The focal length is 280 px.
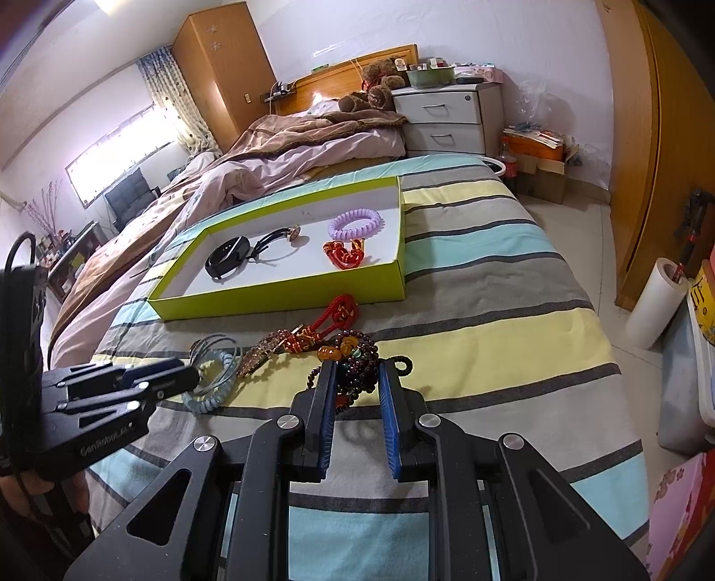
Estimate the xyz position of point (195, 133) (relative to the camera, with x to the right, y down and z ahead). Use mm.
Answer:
(-1646, -1711, 2081)

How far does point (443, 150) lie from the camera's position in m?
1.051

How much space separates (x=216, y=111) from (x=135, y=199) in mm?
1125

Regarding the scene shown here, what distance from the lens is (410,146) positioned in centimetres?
113.7

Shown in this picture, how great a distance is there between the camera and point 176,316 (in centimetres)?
25.4

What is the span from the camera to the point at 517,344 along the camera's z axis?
0.459ft

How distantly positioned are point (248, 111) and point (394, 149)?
1689 millimetres

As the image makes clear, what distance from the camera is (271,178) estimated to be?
86.0 centimetres

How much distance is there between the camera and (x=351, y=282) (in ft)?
0.604

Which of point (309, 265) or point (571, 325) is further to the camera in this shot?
point (309, 265)

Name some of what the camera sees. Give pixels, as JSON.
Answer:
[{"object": "dark beaded bracelet", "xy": [353, 358]}]

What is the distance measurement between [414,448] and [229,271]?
0.278 meters

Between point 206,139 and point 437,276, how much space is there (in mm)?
3026

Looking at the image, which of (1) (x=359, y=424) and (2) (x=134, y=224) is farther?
(2) (x=134, y=224)

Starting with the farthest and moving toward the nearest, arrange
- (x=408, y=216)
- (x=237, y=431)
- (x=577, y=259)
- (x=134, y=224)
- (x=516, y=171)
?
(x=134, y=224) → (x=516, y=171) → (x=577, y=259) → (x=408, y=216) → (x=237, y=431)

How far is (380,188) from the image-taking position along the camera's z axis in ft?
0.923

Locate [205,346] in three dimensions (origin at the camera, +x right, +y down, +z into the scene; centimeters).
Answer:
(-13.1, 4.1, 21.3)

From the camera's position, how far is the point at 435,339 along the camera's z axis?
16.1 cm
